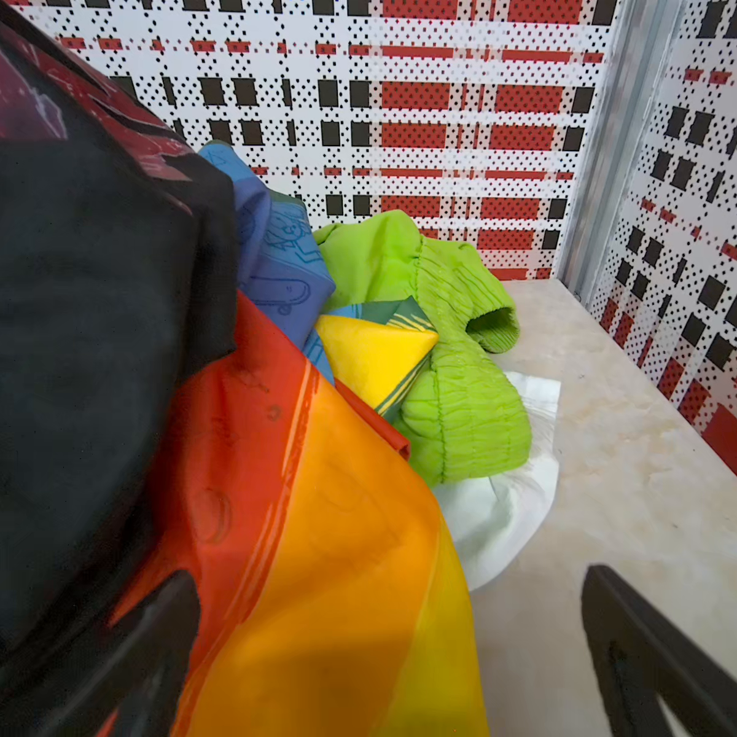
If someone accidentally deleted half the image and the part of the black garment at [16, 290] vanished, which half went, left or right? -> Left.
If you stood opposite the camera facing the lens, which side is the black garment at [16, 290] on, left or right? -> Right.
